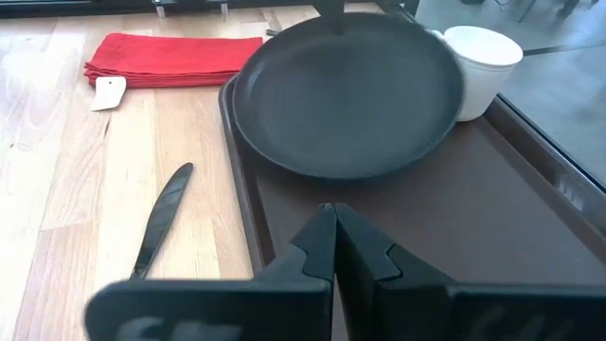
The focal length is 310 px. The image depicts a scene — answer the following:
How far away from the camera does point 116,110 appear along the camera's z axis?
36.1 cm

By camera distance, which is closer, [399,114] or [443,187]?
[399,114]

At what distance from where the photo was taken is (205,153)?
12.98 inches

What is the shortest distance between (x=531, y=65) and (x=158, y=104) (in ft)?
9.23

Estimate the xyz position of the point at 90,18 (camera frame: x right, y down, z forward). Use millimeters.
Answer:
(-347, -246, 494)

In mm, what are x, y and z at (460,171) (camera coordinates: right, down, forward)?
(177, 3, 342)

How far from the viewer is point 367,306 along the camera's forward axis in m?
0.07

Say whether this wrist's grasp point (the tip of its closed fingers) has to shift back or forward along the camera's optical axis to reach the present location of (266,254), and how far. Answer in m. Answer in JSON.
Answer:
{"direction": "forward", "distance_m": 0.139}

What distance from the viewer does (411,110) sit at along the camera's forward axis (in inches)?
11.41

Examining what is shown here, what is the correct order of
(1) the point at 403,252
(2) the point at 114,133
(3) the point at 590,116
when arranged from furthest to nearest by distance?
(3) the point at 590,116 → (2) the point at 114,133 → (1) the point at 403,252

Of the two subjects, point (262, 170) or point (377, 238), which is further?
point (262, 170)

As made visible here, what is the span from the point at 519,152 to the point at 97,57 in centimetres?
54.3

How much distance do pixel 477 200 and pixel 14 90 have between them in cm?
55.0

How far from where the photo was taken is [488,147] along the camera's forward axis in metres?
0.37

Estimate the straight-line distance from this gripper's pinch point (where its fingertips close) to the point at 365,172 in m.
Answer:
0.17

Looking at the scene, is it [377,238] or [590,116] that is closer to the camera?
[377,238]

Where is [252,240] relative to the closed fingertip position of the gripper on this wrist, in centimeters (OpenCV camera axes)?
(-5.1, 3.8, 13.7)

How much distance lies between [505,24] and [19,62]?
11.133ft

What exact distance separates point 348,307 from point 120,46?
0.48 meters

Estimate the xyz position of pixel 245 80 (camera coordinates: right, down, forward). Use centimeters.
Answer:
(-6.2, -9.7, 33.1)

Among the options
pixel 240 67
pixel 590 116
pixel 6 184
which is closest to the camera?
pixel 6 184

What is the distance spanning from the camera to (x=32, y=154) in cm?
30.8

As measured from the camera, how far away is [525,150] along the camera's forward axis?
359 mm

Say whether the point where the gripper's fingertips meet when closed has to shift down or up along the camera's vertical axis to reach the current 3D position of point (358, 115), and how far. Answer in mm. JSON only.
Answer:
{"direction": "up", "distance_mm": 71}

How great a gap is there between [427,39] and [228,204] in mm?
255

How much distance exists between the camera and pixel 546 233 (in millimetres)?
299

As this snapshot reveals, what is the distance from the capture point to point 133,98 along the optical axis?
0.38m
